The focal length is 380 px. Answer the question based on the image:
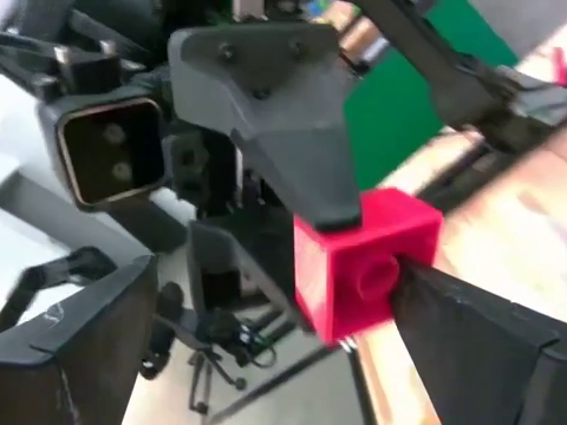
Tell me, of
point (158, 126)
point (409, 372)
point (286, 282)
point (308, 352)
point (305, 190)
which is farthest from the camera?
point (308, 352)

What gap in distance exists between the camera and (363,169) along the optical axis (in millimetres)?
1697

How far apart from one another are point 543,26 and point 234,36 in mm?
2081

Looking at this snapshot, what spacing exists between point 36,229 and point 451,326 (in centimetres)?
463.3

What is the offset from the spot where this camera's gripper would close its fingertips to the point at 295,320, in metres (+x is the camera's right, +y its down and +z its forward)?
(0.005, 0.015, 0.008)

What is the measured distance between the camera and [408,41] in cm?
49.3

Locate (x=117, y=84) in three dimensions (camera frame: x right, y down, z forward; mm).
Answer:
(-71, -55, 158)

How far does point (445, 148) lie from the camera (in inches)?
28.34

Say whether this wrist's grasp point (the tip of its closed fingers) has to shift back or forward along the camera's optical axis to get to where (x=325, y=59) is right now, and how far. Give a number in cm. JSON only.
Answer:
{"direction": "forward", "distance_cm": 2.5}

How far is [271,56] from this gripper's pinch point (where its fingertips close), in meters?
0.072

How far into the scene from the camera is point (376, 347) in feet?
1.924

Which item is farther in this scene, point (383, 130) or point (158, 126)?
point (383, 130)

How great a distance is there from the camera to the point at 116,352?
0.249ft

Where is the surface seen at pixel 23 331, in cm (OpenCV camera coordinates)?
(-4.4, 2.0, 6.1)

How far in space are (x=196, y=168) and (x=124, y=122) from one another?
36 mm

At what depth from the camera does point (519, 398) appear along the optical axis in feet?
0.223

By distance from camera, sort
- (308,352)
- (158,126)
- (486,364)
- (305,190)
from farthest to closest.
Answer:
(308,352)
(158,126)
(305,190)
(486,364)

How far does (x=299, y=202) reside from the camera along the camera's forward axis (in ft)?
0.320

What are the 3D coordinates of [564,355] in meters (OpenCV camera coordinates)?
(0.041, 0.021, 0.061)

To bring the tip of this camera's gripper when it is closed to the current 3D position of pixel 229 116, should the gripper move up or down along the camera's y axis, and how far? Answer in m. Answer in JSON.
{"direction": "up", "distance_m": 0.048}

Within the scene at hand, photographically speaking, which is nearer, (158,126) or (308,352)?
(158,126)

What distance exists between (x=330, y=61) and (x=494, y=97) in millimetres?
474

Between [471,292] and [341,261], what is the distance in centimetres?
2.8

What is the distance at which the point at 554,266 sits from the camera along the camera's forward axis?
466mm

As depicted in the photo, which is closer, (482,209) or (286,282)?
(286,282)

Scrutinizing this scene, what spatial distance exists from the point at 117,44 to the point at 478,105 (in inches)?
19.11

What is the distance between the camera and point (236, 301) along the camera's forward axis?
203 mm
